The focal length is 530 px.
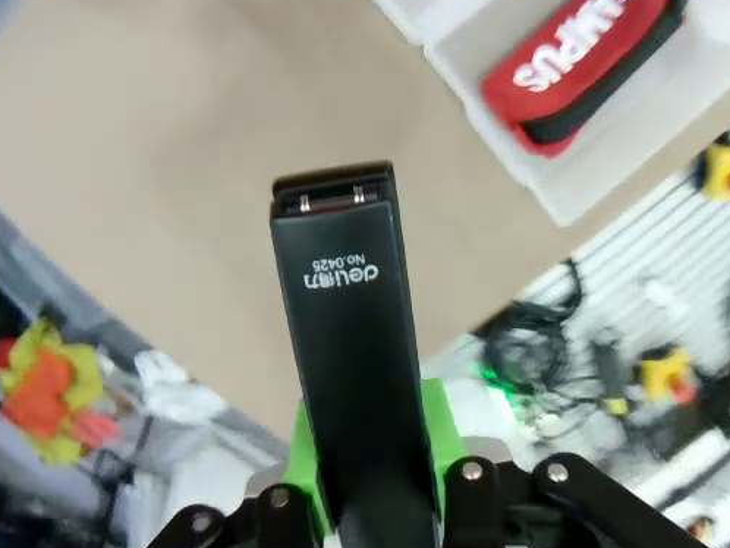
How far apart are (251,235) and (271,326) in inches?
4.44

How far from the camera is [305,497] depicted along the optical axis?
0.351 feet

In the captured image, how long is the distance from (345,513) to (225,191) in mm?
426

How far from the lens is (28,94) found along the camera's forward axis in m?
0.432

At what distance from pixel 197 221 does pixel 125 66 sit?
0.562 ft

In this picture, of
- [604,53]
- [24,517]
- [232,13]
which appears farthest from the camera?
[24,517]

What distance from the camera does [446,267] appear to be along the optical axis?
0.568 meters

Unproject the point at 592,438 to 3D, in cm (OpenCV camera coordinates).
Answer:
(42.6, 30.9, 90.3)

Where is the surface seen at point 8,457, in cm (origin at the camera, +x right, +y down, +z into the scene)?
(-152.9, 79.3, 183.0)

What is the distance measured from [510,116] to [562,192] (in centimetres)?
11.0

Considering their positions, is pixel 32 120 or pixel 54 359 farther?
pixel 54 359

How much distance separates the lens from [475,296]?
58.9cm

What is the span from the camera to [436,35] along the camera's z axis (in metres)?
0.380

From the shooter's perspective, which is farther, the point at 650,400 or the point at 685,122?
the point at 650,400

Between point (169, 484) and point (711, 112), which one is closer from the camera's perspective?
point (711, 112)

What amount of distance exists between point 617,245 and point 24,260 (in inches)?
63.51

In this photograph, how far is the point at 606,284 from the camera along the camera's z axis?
30.05 inches

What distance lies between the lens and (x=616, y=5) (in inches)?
15.66

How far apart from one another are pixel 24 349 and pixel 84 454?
1.449 ft

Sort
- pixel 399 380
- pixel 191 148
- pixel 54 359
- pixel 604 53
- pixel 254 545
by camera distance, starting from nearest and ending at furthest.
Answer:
1. pixel 254 545
2. pixel 399 380
3. pixel 604 53
4. pixel 191 148
5. pixel 54 359

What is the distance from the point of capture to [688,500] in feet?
2.870

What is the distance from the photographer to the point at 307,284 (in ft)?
0.373

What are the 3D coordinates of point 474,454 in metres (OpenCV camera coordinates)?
(0.026, 0.043, 0.119)
